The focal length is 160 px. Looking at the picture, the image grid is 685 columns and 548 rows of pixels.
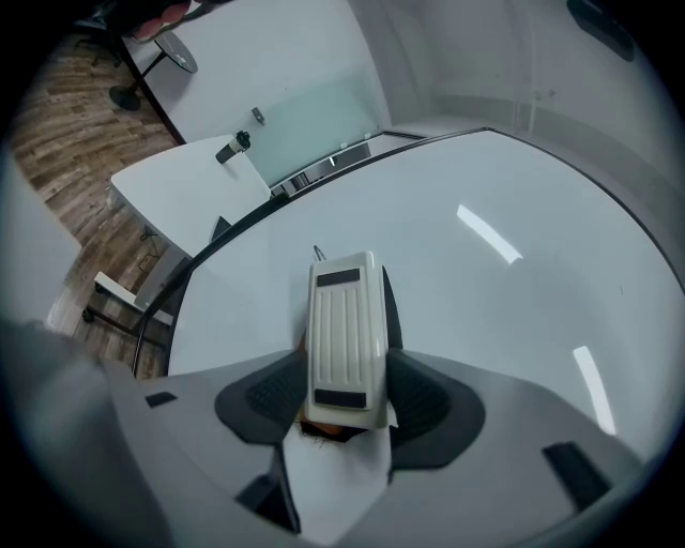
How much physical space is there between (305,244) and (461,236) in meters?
0.178

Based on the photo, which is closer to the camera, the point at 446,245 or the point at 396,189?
the point at 446,245

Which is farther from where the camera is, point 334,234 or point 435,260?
point 334,234

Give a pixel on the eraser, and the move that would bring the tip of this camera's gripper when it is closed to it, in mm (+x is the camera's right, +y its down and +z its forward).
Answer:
(345, 322), offset (7, -23, -12)

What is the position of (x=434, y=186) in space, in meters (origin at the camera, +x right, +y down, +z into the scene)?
(0.119, -0.115, 0.187)

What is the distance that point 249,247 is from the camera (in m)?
0.260

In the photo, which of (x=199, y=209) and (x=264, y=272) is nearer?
(x=264, y=272)

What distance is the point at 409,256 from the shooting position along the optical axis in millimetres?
143

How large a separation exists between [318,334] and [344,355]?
20 mm

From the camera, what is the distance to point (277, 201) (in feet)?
1.012

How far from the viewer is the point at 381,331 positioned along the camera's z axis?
90 mm

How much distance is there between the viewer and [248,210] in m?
0.805

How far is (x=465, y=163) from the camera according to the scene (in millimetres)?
197

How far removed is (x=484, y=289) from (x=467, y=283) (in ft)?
0.048

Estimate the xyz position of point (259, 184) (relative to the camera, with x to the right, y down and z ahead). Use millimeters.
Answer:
(-691, -711, 1123)

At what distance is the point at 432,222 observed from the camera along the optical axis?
15.5 centimetres

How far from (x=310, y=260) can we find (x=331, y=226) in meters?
0.057

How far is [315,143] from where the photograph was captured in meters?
1.592
